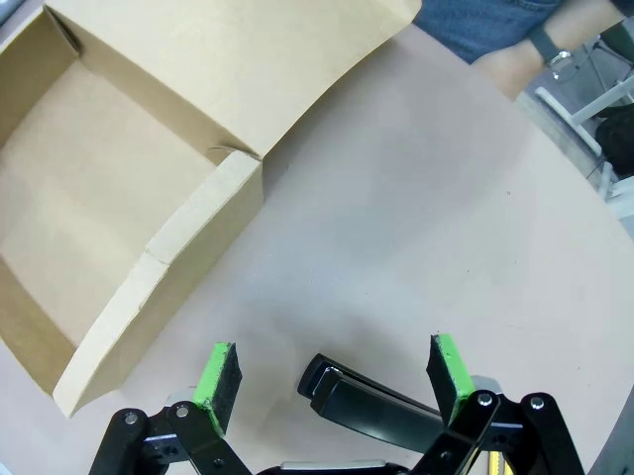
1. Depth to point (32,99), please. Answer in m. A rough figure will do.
about 0.24 meters
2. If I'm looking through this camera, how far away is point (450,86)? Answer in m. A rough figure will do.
about 0.30 meters
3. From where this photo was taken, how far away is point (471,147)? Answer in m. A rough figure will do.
about 0.29 meters
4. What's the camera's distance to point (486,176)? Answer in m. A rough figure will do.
about 0.29 meters
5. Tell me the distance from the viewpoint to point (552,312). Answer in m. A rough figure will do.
about 0.28 meters
